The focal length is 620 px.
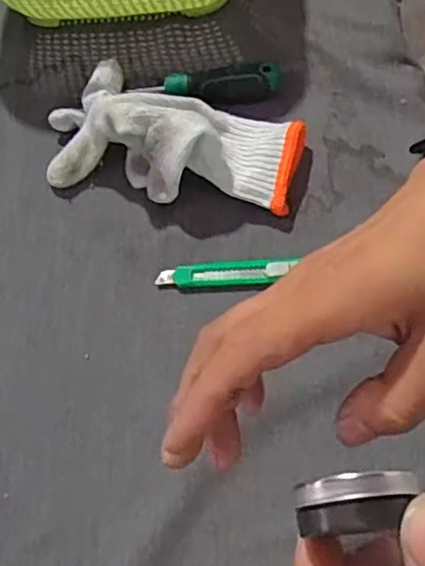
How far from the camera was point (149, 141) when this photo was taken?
40.4 cm

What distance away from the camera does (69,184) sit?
45.0cm

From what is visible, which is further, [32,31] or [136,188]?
[32,31]

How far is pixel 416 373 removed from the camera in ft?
0.70

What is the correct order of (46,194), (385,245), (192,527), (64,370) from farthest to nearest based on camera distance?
(46,194), (64,370), (192,527), (385,245)

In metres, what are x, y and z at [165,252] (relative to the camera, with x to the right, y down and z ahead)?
(-0.032, -0.022, 0.430)

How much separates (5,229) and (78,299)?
81mm

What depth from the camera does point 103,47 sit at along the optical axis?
488 millimetres

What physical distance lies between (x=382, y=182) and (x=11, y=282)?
0.883 feet

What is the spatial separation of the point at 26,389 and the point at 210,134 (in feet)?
0.66

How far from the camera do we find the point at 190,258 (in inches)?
16.76

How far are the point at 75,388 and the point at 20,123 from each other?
0.694 ft

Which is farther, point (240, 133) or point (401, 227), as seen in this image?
point (240, 133)

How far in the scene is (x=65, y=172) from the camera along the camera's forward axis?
1.460 feet

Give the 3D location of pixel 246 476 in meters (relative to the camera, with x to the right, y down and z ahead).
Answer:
(0.020, 0.108, 0.368)

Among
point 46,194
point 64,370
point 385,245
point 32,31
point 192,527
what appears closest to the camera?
point 385,245

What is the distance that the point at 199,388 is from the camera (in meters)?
0.20

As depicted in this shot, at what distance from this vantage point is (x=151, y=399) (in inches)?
15.67

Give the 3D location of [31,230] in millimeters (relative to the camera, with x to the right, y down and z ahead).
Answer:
(-130, -39, 444)

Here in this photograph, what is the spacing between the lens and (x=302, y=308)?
206 mm

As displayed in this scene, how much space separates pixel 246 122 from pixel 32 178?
0.545 feet

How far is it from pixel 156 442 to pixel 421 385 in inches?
8.20

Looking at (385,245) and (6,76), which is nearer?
(385,245)
